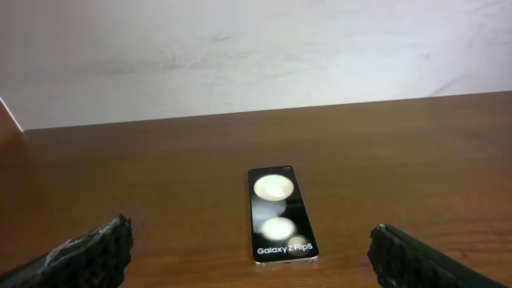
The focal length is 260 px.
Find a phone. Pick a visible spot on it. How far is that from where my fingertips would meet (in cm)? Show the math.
Where the fingertips would meet: pixel (253, 236), depth ≈ 9.5 cm
Phone: pixel (283, 237), depth ≈ 29.5 cm
Forward = object depth − fingertip depth = 29.5 − 9.5 = 20.0 cm
Right of the fingertips ≈ 3.2 cm
Down from the fingertips ≈ 7.2 cm
Total distance = √(forward² + right² + down²) = √(20.0² + 3.2² + 7.2²) = 21.5 cm
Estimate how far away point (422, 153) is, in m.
0.43
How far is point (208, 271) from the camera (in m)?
0.27
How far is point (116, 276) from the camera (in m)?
0.09
